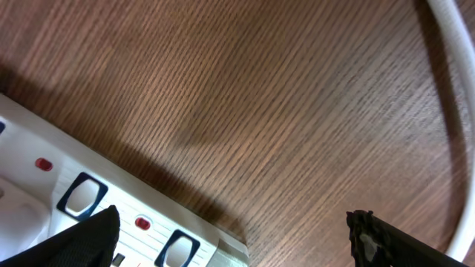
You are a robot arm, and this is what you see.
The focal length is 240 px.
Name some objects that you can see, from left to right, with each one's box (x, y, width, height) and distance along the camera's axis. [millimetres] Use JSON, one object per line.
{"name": "white power strip", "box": [0, 95, 248, 172], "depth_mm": 113}
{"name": "white cable", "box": [428, 0, 47, 262], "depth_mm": 119}

